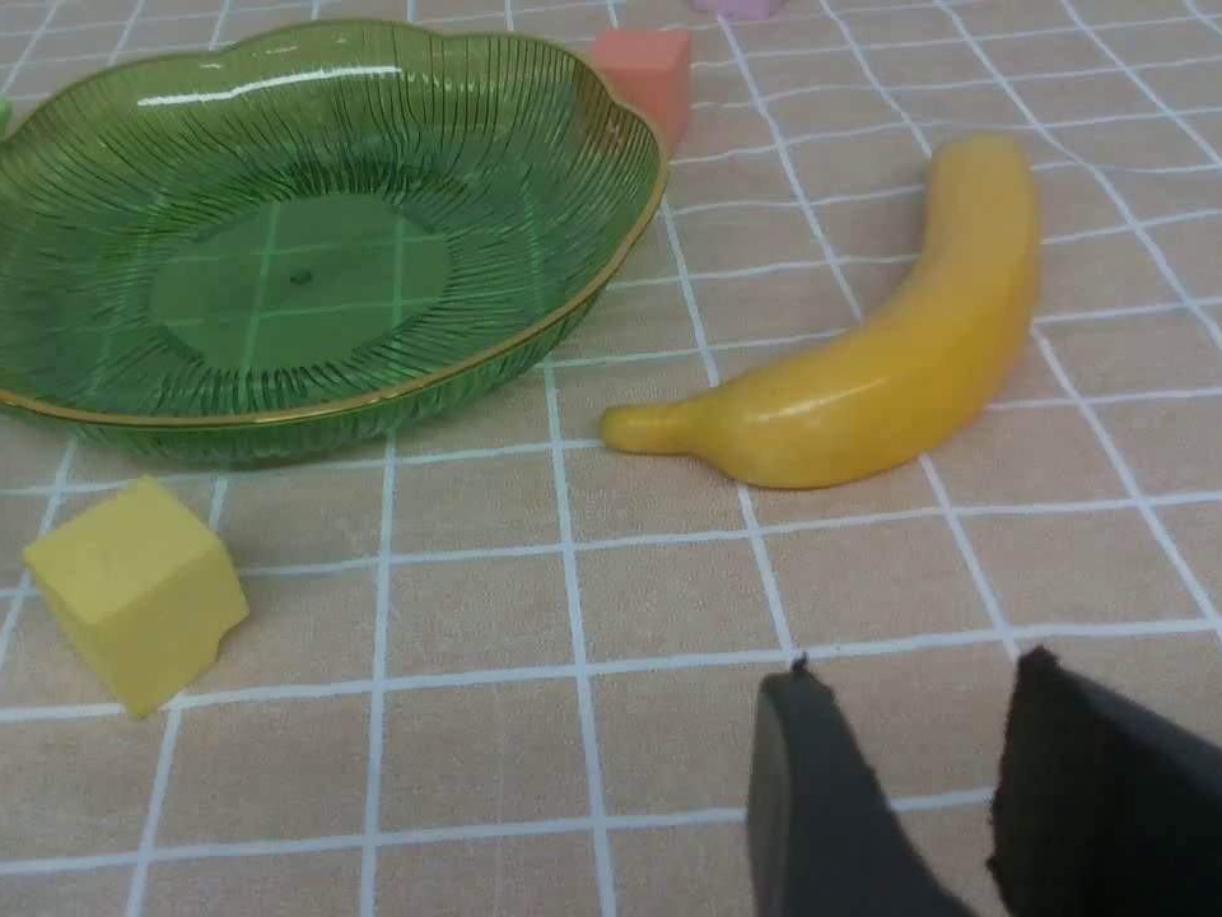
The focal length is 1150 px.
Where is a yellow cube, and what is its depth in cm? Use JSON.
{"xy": [134, 575], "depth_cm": 25.7}
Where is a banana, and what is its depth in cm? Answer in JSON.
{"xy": [830, 415], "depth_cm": 28.8}
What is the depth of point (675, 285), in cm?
37.9
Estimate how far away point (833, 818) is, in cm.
8.7
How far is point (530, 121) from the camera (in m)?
0.43
